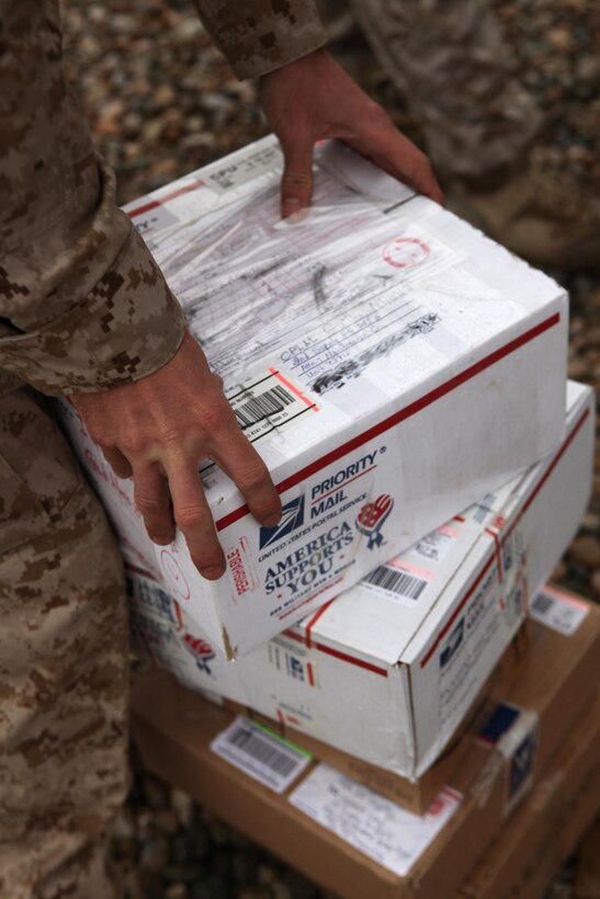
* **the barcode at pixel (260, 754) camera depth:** 1.51 meters
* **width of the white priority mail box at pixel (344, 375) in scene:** 0.28 meters
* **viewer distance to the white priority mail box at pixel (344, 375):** 1.25 meters
